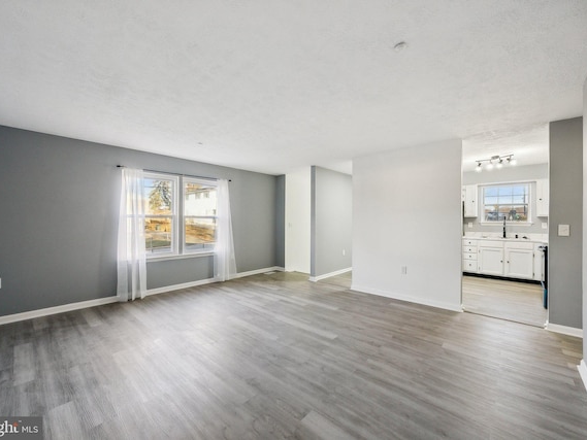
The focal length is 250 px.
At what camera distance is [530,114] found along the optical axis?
2.74m

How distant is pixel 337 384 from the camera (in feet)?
6.53

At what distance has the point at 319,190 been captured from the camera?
552 centimetres

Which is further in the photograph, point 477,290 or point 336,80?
point 477,290

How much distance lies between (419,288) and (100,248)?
5157 mm

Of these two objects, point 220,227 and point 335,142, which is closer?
point 335,142

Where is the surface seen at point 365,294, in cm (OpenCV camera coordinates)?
(132, 135, 445)

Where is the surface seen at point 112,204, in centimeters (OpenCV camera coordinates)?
(-296, -25, 418)

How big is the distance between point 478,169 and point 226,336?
225 inches

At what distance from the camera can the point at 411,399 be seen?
1.81m

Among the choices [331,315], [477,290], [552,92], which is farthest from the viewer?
[477,290]

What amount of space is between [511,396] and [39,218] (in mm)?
5627

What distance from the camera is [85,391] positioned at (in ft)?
6.53

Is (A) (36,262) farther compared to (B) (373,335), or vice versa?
(A) (36,262)

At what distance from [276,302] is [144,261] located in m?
2.42

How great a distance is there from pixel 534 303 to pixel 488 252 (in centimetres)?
179

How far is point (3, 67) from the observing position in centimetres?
208

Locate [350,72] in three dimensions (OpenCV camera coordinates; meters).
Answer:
(0.48, -1.22, 2.03)

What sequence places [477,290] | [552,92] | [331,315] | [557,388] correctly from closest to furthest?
[557,388] < [552,92] < [331,315] < [477,290]

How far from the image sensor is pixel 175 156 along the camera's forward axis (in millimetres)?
4790

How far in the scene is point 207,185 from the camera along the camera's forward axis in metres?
5.48

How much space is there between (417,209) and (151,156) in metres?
4.75

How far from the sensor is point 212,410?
5.74 ft
